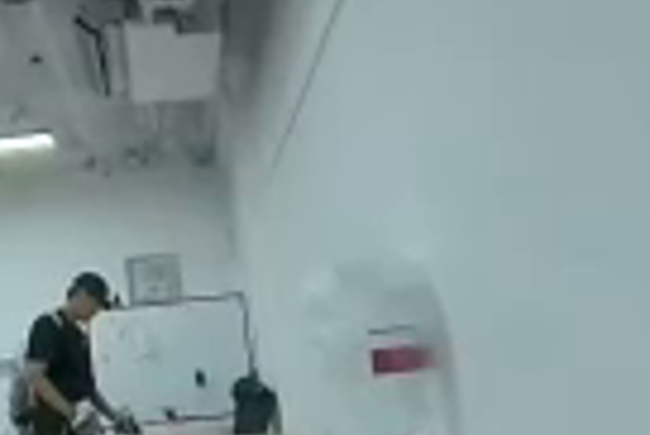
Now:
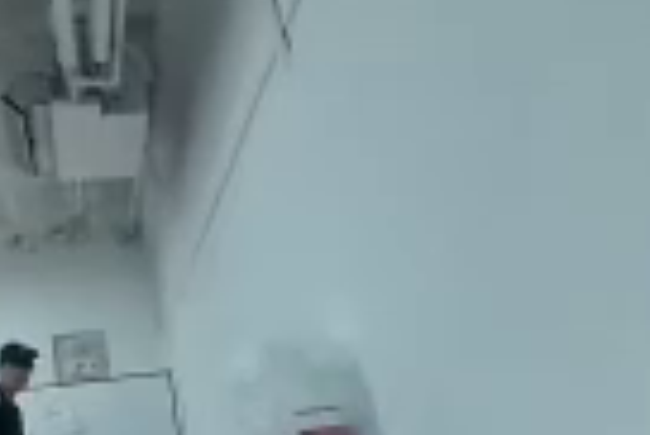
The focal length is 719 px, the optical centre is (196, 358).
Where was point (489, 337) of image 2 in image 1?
[564, 257]
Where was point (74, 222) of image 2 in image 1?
[147, 145]
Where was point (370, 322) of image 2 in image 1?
[445, 242]
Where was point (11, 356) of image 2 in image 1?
[84, 284]
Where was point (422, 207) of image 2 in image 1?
[500, 126]
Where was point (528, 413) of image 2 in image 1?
[600, 334]
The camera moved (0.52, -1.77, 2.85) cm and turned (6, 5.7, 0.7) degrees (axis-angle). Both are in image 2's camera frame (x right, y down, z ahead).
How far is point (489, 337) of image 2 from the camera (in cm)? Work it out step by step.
Same point in image 1: (564, 257)
Lens distortion: too large to triangulate
Depth by eye ≈ 106.3 cm
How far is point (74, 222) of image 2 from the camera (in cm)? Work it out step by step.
Same point in image 1: (147, 145)
Lens distortion: small
Corrected for the turn = (147, 145) rotated by (-6, -5.7, -0.7) degrees = (74, 224)
Parallax in y = 224 - 222 = 2 px, too small to triangulate
Depth by eye ≈ 484.0 cm
